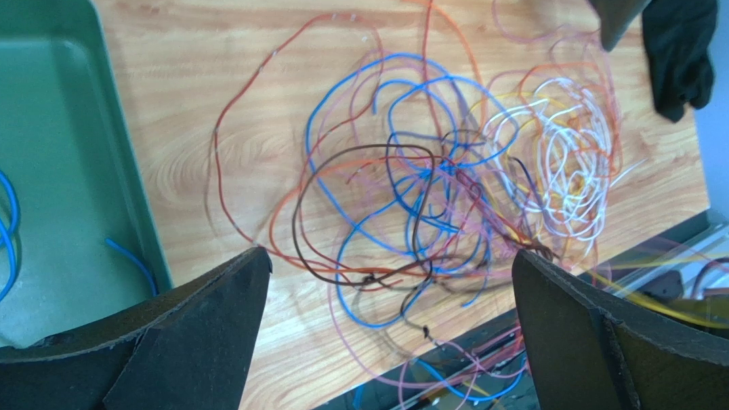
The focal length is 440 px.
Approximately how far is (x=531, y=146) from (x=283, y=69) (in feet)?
0.827

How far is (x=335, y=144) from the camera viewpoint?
32.1 centimetres

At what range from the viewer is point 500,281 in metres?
0.392

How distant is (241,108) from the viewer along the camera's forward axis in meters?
0.290

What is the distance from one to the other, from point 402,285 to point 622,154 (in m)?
0.350

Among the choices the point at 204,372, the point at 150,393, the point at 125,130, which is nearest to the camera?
the point at 150,393

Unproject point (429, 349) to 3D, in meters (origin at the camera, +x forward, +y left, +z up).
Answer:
(0.349, -0.053, -0.116)

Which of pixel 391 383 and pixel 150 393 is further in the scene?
pixel 391 383

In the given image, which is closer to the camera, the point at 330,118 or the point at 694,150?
the point at 330,118

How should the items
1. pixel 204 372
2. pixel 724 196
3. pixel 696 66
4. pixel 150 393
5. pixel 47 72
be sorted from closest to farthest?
pixel 150 393 → pixel 204 372 → pixel 47 72 → pixel 696 66 → pixel 724 196

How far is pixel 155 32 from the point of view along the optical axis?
0.268 meters

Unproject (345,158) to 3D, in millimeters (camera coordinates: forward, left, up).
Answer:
(323, 13, 34)

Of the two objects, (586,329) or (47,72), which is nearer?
(586,329)

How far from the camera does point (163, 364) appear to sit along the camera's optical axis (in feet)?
0.275

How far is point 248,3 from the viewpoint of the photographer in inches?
11.67

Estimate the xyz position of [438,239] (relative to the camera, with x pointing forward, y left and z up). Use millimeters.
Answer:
(358, -61, -28)

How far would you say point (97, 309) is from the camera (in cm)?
24.3

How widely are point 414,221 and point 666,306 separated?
32.8 centimetres

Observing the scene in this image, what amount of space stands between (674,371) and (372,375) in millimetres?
283

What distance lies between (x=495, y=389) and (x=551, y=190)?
19.9 cm

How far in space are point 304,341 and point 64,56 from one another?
0.217 m

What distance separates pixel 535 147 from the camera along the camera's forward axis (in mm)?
427

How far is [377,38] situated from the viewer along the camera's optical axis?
0.345 metres
